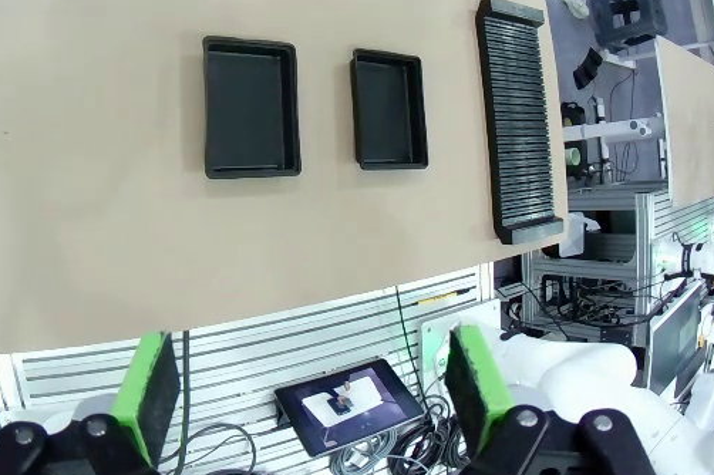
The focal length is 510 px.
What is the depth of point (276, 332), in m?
0.878
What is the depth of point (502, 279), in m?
2.226
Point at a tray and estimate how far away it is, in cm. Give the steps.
Pixel: (249, 76)
Edges: (207, 108), (297, 107)
Size in the image = sqrt((297 - 207)^2 + (108 - 107)^2) = 90 px
Real size: about 12.8 cm
Distance from the camera = focal length * real size / size in the image = 510 * 12.8 / 90 = 72.5 cm
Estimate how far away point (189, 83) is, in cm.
67.2
